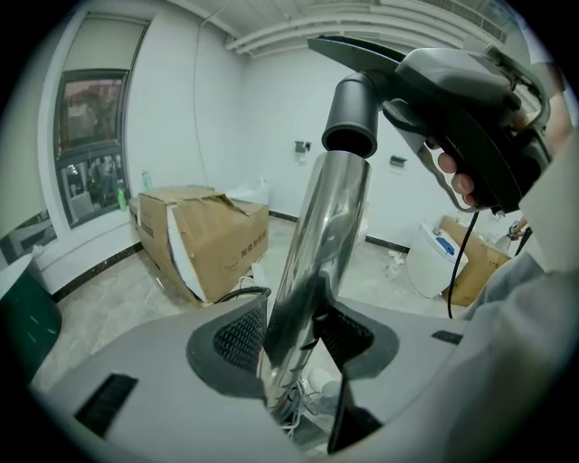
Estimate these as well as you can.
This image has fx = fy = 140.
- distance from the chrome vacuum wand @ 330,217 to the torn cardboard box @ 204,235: 66.1 centimeters
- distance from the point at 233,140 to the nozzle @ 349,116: 221.7 centimeters
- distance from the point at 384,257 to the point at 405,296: 57.1 centimeters
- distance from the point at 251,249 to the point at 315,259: 100.5 centimeters
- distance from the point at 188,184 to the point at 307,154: 148.4 centimeters
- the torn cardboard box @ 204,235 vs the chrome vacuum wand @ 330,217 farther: the torn cardboard box
